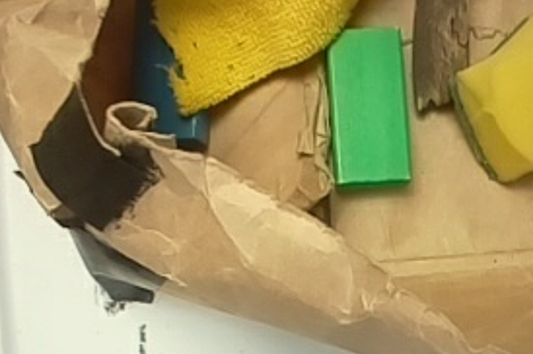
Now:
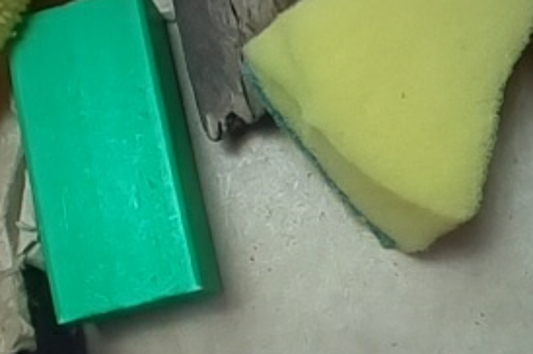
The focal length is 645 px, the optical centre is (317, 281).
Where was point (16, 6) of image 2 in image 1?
[341, 25]
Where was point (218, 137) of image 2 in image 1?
[422, 109]
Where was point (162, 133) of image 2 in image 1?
[403, 102]
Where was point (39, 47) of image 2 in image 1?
[345, 47]
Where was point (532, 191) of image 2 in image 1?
out of view
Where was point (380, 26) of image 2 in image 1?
[522, 75]
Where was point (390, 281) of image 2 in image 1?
[491, 194]
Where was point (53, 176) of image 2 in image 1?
[345, 112]
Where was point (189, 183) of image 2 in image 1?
[407, 129]
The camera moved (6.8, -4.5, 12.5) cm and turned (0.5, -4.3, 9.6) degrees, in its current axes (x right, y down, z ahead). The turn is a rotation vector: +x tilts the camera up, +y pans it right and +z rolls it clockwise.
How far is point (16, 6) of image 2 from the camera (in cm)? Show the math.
Same point in image 1: (341, 25)
Lens distortion: too large to triangulate
Depth by eye ≈ 11.8 cm
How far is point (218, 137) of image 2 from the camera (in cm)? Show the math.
Same point in image 1: (422, 109)
Lens distortion: small
Corrected for the turn = (422, 109) rotated by (-0.5, 4.3, -9.6) degrees = (442, 93)
Parallax in x = 442 - 218 = 224 px
Pixels from centre = 442 - 317 = 125 px
Depth = (focal length · move right - pixels from centre · move ahead) / parallax = (645 · 6.8 - 125 · 12.5) / 224 = (4386 - 1562.5) / 224 = 2823.5 / 224 = 12.6 cm
